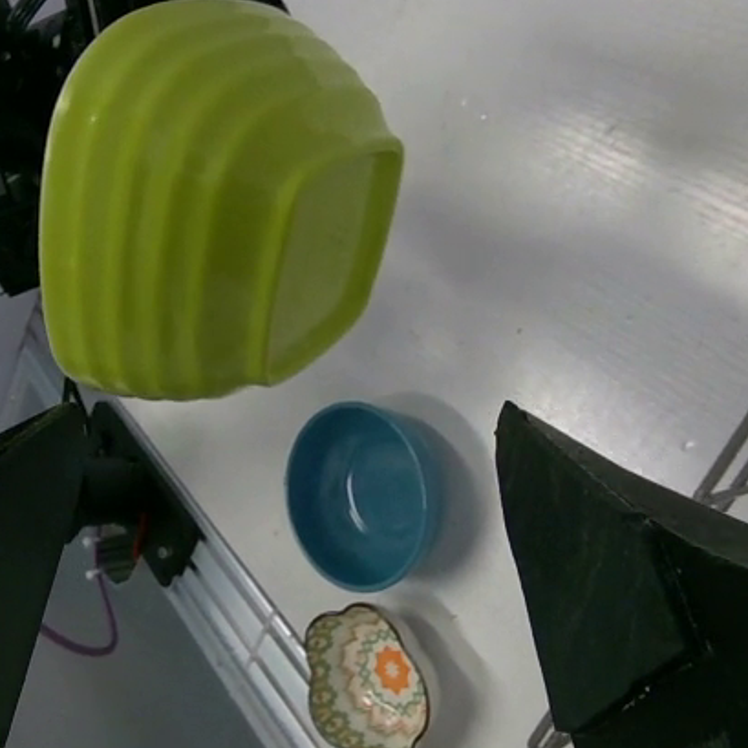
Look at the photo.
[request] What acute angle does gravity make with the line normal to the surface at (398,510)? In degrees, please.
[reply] 4
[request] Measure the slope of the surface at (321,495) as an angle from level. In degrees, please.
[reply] 57
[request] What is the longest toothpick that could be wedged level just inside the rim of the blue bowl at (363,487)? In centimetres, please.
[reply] 10.8
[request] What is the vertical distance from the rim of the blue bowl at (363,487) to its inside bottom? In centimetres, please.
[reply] 3.5
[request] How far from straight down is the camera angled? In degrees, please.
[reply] 39
